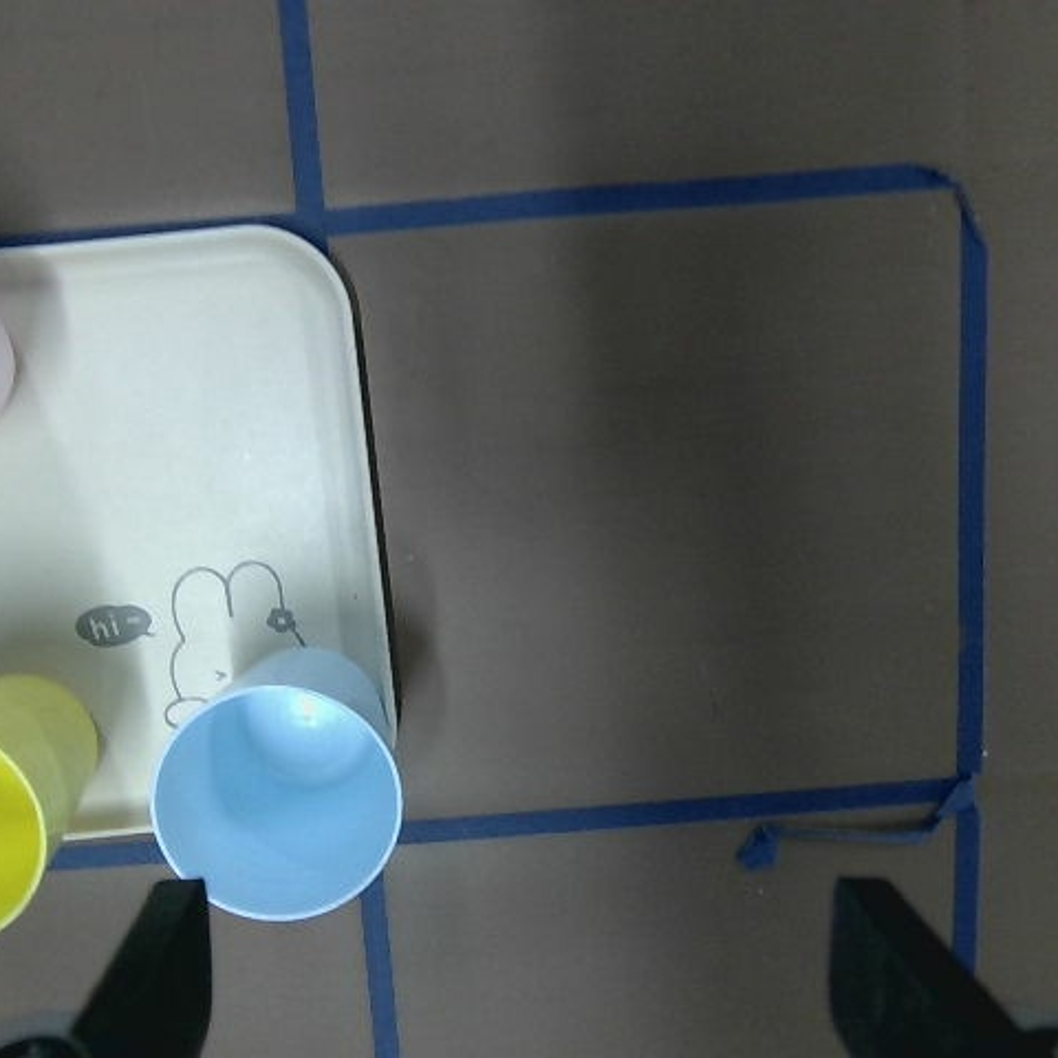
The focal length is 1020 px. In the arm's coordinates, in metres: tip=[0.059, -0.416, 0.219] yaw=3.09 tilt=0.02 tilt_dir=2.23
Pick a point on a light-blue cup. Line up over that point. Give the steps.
Light-blue cup: at (276, 787)
Where the gripper would land: (479, 605)
Offset right in the image ≈ -0.078 m
Offset up in the image ≈ -0.065 m
Image right, in the arm's axes = (cos(yaw), sin(yaw)) = (cos(3.09), sin(3.09)) = (-0.999, 0.052)
Image up, in the arm's axes = (-sin(yaw), cos(yaw)) = (-0.052, -0.999)
Move = offset right · image right + offset up · image up = -0.078 · (-0.999, 0.052) + (-0.065) · (-0.052, -0.999) = (0.081, 0.061) m
New position = tip + move = (0.059, -0.416) + (0.081, 0.061) = (0.140, -0.355) m
Length of the move = √(0.081² + 0.061²) = 0.101 m
Lined up before the move (within 0.02 m)? 0.101 ≥ 0.02, so no
